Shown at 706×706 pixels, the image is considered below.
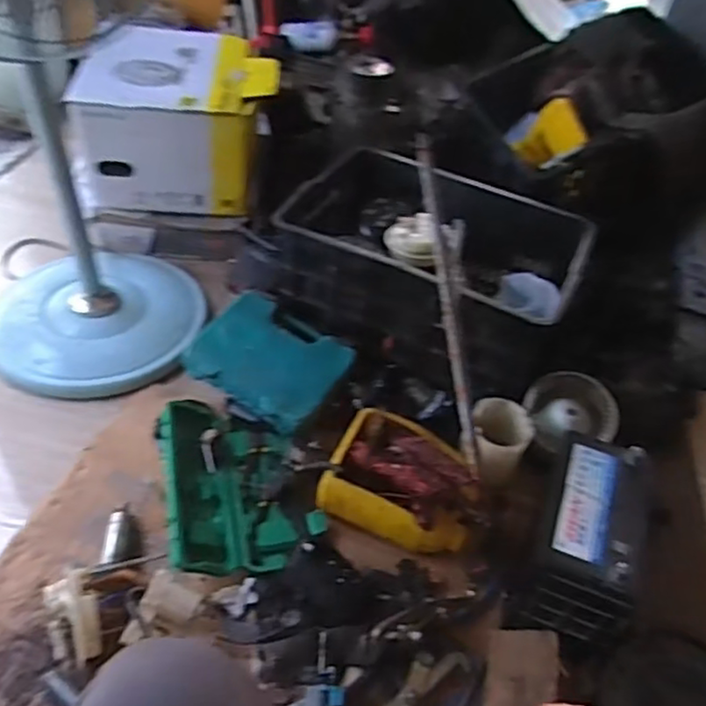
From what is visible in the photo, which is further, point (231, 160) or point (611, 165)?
point (611, 165)

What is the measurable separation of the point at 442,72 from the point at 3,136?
1.189 meters

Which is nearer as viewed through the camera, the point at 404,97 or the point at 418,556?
the point at 418,556

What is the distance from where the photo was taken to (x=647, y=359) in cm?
113.2

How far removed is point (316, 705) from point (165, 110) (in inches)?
40.96

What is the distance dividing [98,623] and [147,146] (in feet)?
2.860

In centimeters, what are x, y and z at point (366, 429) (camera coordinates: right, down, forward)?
(2.1, 12.0, 101.9)

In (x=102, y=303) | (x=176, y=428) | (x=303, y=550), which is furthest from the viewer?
(x=102, y=303)

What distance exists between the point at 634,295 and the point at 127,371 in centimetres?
95.4

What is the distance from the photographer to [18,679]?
817 millimetres

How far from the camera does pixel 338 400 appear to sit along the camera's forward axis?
1098mm

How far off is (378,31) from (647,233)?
2.665 ft

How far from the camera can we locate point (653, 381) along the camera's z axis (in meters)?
1.107

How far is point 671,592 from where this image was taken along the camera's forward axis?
99.2cm

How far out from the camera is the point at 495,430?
1.045m

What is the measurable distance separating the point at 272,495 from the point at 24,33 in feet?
2.410

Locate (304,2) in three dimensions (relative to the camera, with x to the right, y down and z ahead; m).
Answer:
(-0.120, -0.876, 1.669)

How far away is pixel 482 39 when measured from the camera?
6.215ft

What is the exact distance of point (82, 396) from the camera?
3.925 ft

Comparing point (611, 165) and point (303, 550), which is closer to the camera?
point (303, 550)

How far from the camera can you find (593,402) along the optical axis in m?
1.076

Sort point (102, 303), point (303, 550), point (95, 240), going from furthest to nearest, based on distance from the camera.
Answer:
point (95, 240) > point (102, 303) > point (303, 550)

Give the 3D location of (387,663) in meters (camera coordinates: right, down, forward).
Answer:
(0.045, 0.413, 0.855)
